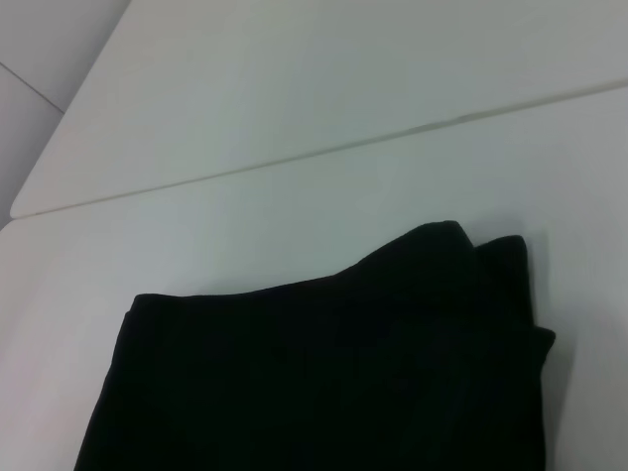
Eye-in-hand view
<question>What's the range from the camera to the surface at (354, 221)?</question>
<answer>It's roughly 357 mm from the lens.</answer>
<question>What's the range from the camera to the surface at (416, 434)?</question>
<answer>It's roughly 252 mm from the lens.</answer>
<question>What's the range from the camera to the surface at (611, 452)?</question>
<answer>It's roughly 213 mm from the lens.</answer>
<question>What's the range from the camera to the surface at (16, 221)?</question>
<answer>It's roughly 697 mm from the lens.</answer>
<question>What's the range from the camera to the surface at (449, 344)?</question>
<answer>It's roughly 263 mm from the lens.</answer>
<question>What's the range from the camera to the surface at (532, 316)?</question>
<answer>It's roughly 256 mm from the lens.</answer>
